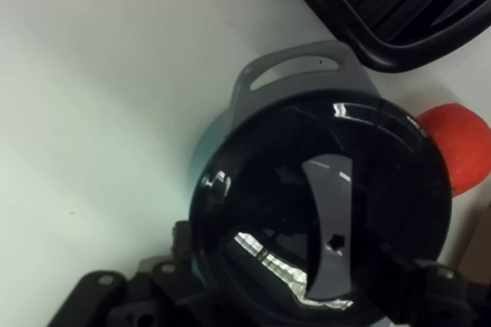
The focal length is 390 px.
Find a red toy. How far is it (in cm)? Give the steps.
Position in the image: (466, 148)
Edges: (445, 104), (481, 181)
Size in pixels = sqrt((481 - 445)^2 + (181 - 104)^2) = 85 px
True size: about 4.6 cm
Distance from the camera = focal length * true size / size in pixels = 390 * 4.6 / 85 = 21.1 cm
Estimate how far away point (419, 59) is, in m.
0.20
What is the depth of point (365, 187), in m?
0.16
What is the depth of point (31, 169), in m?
0.23
